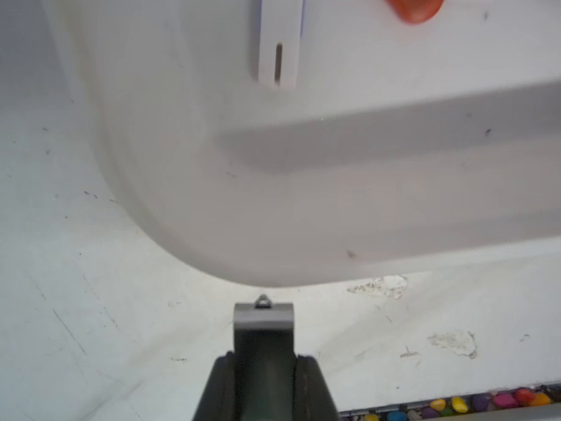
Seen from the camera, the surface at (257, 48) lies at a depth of 5.1 inches.
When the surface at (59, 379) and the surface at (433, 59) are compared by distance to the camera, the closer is the surface at (433, 59).
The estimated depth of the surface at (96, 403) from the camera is 7.6 inches.
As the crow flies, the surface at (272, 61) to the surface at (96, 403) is 8.5 inches.
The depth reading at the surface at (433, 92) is 5.3 inches.
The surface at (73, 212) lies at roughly 6.1 inches from the camera.
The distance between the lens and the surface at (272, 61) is 5.1 inches.
